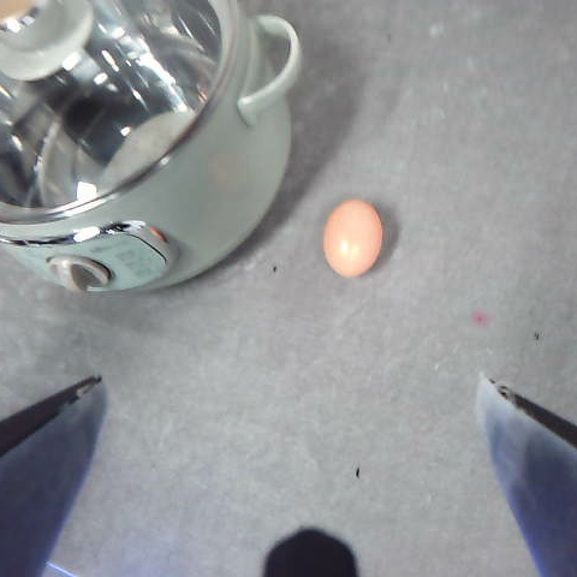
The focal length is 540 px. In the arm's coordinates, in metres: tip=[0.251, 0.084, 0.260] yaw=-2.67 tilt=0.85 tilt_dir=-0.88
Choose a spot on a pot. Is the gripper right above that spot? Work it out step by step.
Pot: pixel (150, 191)
Going straight down, the gripper lands at: (389, 489)
Offset right in the image ≈ -0.120 m
Offset up in the image ≈ 0.155 m
Image right, in the arm's axes = (cos(yaw), sin(yaw)) = (cos(-2.67), sin(-2.67)) = (-0.891, -0.454)
Image up, in the arm's axes = (-sin(yaw), cos(yaw)) = (0.454, -0.891)
Move = offset right × image right + offset up × image up = -0.120 × (-0.891, -0.454) + 0.155 × (0.454, -0.891) = (0.177, -0.084) m
Target = tip + move = (0.251, 0.084) + (0.177, -0.084) = (0.428, 0.000) m
Distance to move = √(0.177² + (-0.084)²) = 0.196 m
Lined up (within 0.02 m)? 0.196 ≥ 0.02, so no
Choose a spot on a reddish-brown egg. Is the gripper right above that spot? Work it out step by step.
Reddish-brown egg: pixel (351, 237)
Going straight down, the gripper lands at: (389, 489)
Offset right in the image ≈ -0.013 m
Offset up in the image ≈ 0.160 m
Image right, in the arm's axes = (cos(yaw), sin(yaw)) = (cos(-2.67), sin(-2.67)) = (-0.891, -0.454)
Image up, in the arm's axes = (-sin(yaw), cos(yaw)) = (0.454, -0.891)
Move = offset right × image right + offset up × image up = -0.013 × (-0.891, -0.454) + 0.160 × (0.454, -0.891) = (0.084, -0.137) m
Target = tip + move = (0.251, 0.084) + (0.084, -0.137) = (0.335, -0.053) m
Distance to move = √(0.084² + (-0.137)²) = 0.161 m
Lined up (within 0.02 m)? 0.161 ≥ 0.02, so no
